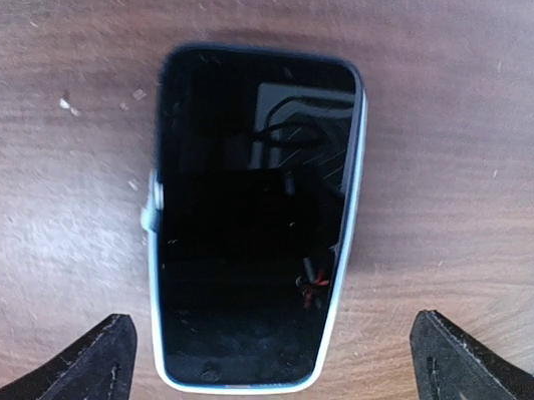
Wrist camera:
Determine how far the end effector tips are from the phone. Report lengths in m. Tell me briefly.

roughly 0.05 m

